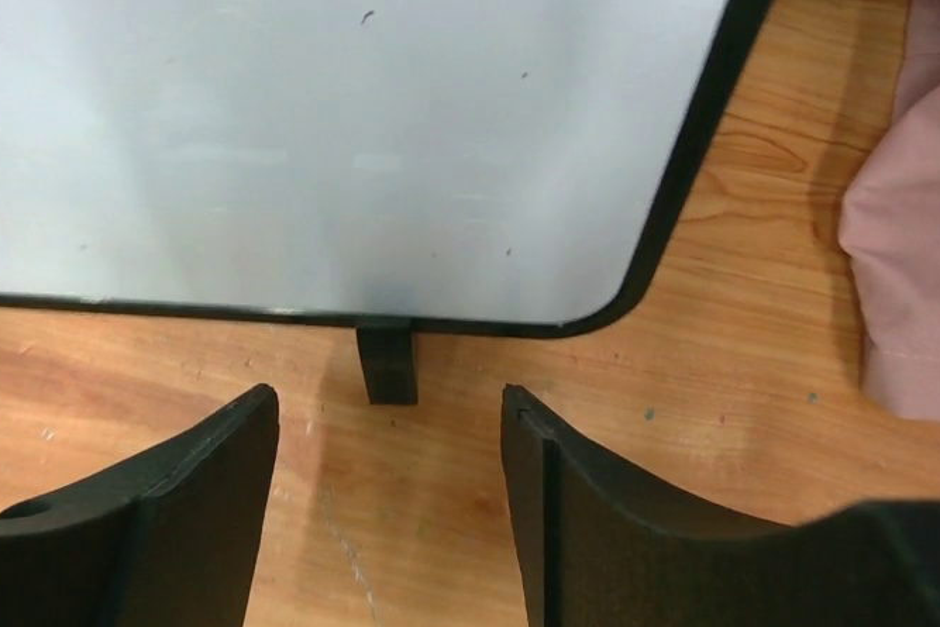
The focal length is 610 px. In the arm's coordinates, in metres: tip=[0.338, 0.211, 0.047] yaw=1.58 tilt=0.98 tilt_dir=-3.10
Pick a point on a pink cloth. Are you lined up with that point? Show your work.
Pink cloth: at (930, 197)
Where the gripper would land, going straight down: (392, 400)
Offset right in the image ≈ 0.140 m
Offset up in the image ≈ 0.052 m
Image right, in the arm's axes = (cos(yaw), sin(yaw)) = (cos(1.58), sin(1.58)) = (-0.009, 1.000)
Image up, in the arm's axes = (-sin(yaw), cos(yaw)) = (-1.000, -0.009)
Move = offset right × image right + offset up × image up = 0.140 × (-0.009, 1.000) + 0.052 × (-1.000, -0.009) = (-0.053, 0.140) m
Target = tip + move = (0.338, 0.211) + (-0.053, 0.140) = (0.285, 0.351) m
Distance to move = √((-0.053)² + 0.140²) = 0.150 m
Lined up (within 0.02 m)? 0.150 ≥ 0.02, so no
